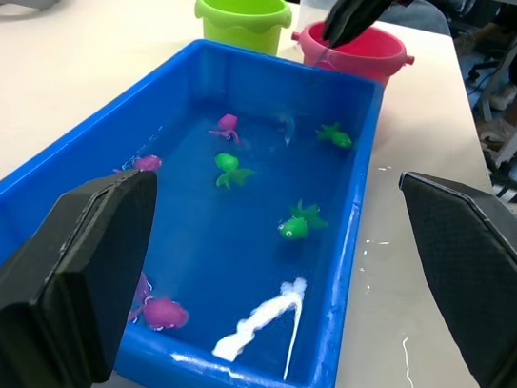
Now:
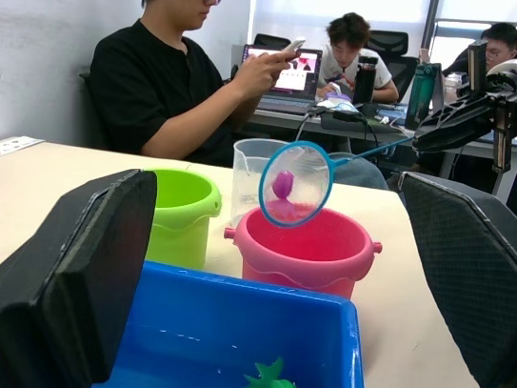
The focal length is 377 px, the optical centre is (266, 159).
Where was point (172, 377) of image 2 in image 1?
[250, 128]
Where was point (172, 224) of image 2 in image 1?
[251, 28]
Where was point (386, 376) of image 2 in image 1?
[402, 150]
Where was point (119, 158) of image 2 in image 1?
out of view
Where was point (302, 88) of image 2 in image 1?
out of view
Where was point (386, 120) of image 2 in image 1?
out of view
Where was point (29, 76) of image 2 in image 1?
out of view
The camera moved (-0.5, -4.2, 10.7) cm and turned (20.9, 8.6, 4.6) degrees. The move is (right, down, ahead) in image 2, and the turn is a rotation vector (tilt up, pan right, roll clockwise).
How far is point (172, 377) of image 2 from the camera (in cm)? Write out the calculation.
Same point in image 1: (250, 128)
Lens distortion: small
With the camera's turn undone = (250, 128) rotated by (-20.9, -8.6, -4.6) degrees = (193, 273)
Disparity in y = 273 - 377 = -104 px
Pixels from centre = 273 - 159 = 114 px
Depth = (focal length * move down - pixels from centre * move ahead) / disparity = (377 * (-4.2) - 114 * 10.7) / (-104) = (-1583.4 - 1219.8) / (-104) = -2803.2 / (-104) = 27.0 cm
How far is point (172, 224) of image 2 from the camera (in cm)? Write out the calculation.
Same point in image 1: (251, 28)
Lens distortion: small
With the camera's turn undone = (251, 28) rotated by (-20.9, -8.6, -4.6) degrees = (191, 173)
Disparity in y = 173 - 224 = -51 px
Pixels from centre = 173 - 159 = 14 px
Depth = (focal length * move down - pixels from centre * move ahead) / disparity = (377 * (-4.2) - 14 * 10.7) / (-51) = (-1583.4 - 149.8) / (-51) = -1733.2 / (-51) = 34.0 cm
